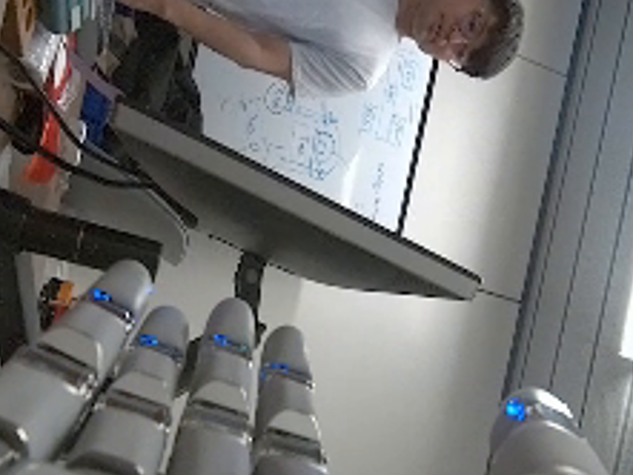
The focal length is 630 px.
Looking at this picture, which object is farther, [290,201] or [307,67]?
[307,67]

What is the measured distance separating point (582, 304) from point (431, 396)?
638 mm

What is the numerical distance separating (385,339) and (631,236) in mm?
902

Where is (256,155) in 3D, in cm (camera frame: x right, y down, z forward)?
(-18.5, -21.9, 205.6)

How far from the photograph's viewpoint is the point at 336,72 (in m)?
1.574

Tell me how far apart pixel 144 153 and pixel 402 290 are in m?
0.276

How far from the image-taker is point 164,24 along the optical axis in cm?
157.1

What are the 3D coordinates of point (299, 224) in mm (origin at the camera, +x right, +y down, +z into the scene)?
(-15, -7, 603)

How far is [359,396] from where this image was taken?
7.682ft

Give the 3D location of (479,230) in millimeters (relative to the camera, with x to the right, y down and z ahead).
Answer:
(642, -11, 2503)

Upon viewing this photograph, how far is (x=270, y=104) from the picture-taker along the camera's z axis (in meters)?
2.085

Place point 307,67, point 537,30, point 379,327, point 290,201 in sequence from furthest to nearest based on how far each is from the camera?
point 537,30, point 379,327, point 307,67, point 290,201

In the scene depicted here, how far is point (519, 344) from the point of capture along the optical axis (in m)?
2.441

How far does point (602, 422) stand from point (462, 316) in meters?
0.686

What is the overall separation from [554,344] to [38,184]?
1.901 metres

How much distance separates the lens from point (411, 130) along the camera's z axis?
7.238ft

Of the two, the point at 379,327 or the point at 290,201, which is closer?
the point at 290,201

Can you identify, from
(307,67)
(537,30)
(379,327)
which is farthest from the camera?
(537,30)

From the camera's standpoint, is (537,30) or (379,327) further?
(537,30)

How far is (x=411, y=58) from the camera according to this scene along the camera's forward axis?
2.230 metres

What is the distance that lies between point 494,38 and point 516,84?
47.87 inches

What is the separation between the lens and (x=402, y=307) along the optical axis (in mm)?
2411

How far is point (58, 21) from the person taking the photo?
0.661 m
